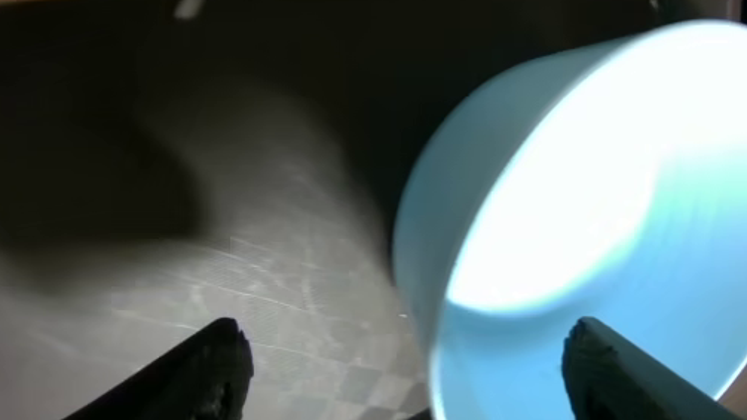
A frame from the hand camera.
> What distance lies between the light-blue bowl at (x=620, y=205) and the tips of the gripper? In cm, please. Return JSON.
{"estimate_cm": 10.0}
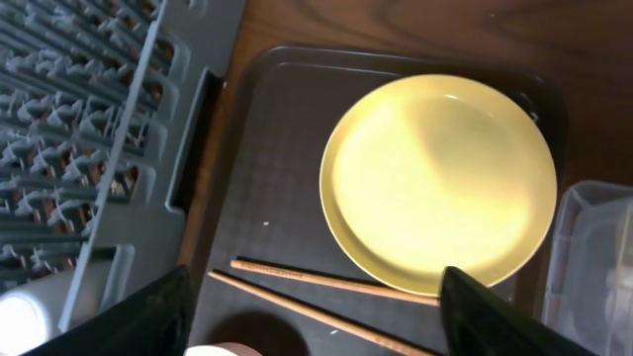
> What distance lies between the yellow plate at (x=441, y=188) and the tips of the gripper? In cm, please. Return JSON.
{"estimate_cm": 21.7}
